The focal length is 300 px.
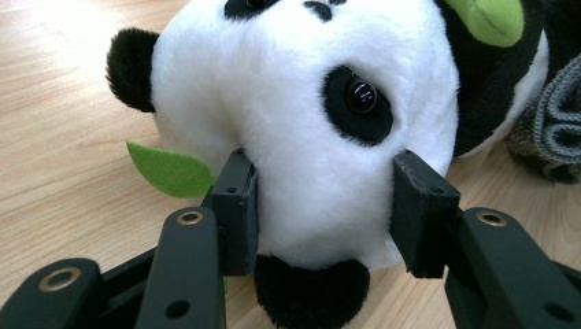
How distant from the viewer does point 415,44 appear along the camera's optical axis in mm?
94

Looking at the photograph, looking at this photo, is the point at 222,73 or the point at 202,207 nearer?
the point at 202,207

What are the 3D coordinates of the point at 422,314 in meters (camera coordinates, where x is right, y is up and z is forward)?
(0.065, -0.074, 0.145)

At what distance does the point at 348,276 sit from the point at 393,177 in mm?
36

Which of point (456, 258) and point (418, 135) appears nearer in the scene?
point (456, 258)

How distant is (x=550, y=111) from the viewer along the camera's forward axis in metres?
0.18

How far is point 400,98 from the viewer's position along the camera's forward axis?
3.46 inches

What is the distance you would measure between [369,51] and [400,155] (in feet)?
0.11

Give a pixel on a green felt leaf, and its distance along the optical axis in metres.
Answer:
(167, 167), 0.117 metres

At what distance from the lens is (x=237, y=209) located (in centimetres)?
7.4

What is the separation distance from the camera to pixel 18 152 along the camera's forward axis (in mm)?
143

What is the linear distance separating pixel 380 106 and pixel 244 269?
0.06 meters

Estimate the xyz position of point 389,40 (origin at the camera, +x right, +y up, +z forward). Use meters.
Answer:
(0.031, 0.039, 0.092)

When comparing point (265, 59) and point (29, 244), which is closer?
point (265, 59)

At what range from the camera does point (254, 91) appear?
3.62 inches

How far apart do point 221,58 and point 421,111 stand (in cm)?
6.7

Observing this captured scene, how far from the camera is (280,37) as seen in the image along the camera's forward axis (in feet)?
0.28

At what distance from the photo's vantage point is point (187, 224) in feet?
0.22
